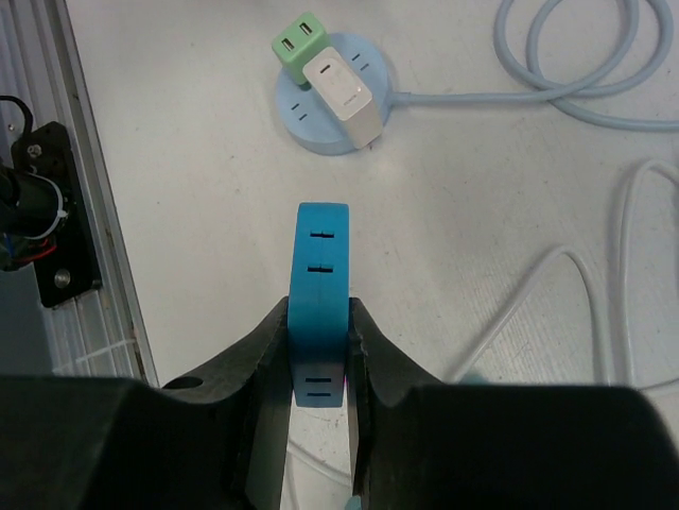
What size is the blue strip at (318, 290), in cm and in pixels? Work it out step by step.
True size ~ 6.8 cm
Edges: (318, 203), (318, 407)
Size in the image = 407 - 203 = 204 px
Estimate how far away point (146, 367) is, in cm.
40.1
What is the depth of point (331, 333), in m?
0.115
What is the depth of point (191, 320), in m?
0.393
